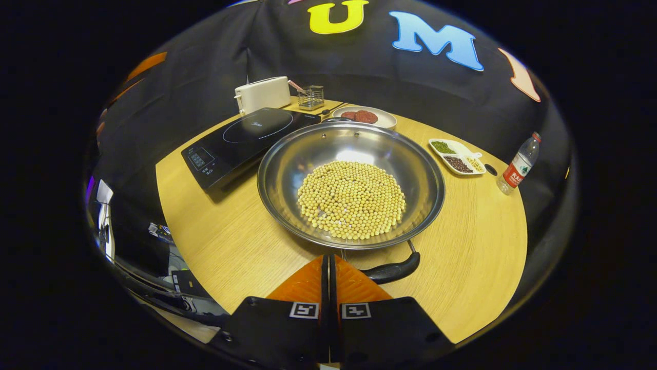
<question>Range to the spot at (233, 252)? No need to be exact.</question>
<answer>About 20 cm.</answer>
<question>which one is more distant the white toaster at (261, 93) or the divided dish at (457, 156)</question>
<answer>The white toaster.</answer>
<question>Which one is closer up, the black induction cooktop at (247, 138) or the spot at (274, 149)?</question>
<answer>The spot at (274, 149).</answer>
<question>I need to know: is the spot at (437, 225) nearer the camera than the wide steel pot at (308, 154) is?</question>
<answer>Yes.</answer>
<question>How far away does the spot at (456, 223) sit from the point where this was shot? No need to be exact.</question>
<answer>About 23 cm.</answer>
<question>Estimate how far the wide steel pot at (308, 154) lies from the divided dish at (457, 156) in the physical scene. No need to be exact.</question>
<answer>About 40 cm.</answer>
